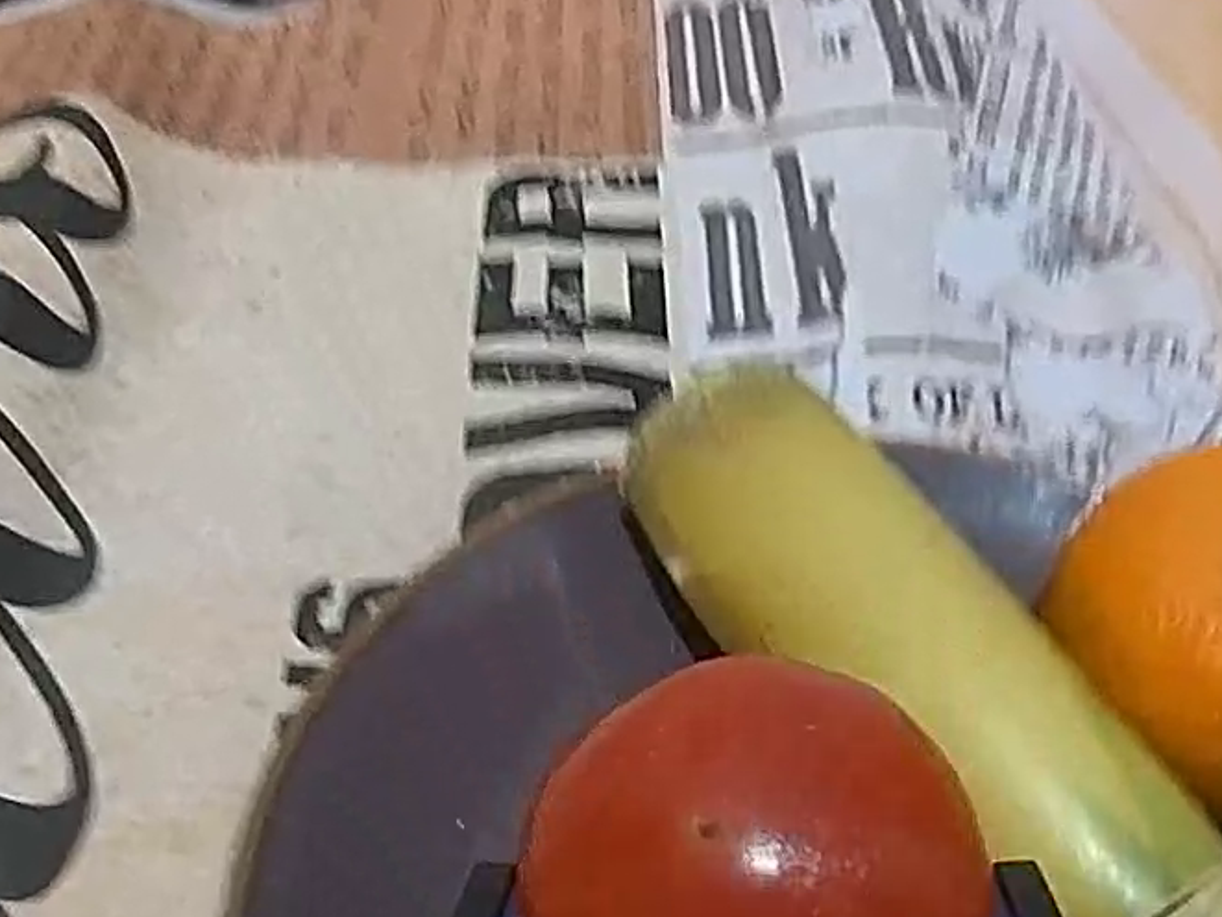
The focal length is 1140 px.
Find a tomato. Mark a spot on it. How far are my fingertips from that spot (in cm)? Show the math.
Where the fingertips would meet: pixel (760, 898), depth ~ 13.1 cm
Tomato: pixel (755, 899), depth ~ 9.5 cm
Ahead = object depth - fingertip depth = 9.5 - 13.1 = -3.6 cm
Right of the fingertips ~ 0.0 cm
Down from the fingertips ~ -0.9 cm
Straight-line distance = sqrt(ahead**2 + right**2 + down**2) = sqrt((-3.6)**2 + 0.0**2 + (-0.9)**2) = 3.7 cm
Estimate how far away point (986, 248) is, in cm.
25.2
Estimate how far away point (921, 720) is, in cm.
14.5
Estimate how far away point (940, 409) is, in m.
0.228
